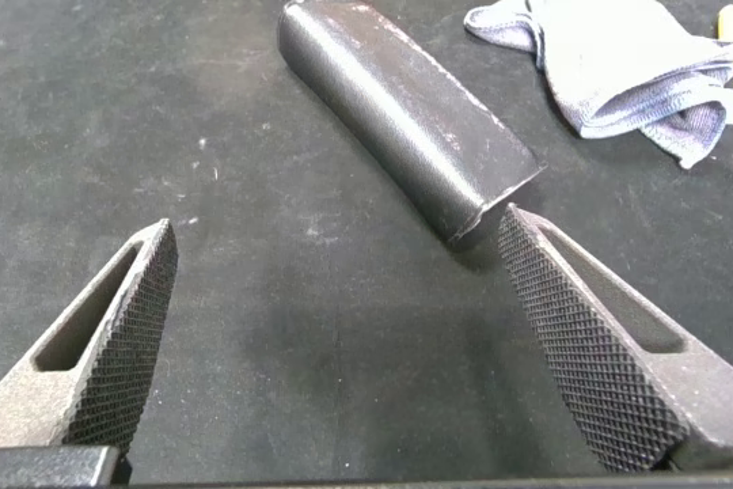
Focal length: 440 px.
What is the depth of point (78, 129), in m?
0.273
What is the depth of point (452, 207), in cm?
21.1
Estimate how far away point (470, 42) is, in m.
0.312
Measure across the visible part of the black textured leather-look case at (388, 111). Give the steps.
True span ≈ 6.7 cm
Edges: (360, 140), (438, 62)
Span in pixels = √((438 - 360)² + (140 - 62)²) = 110 px
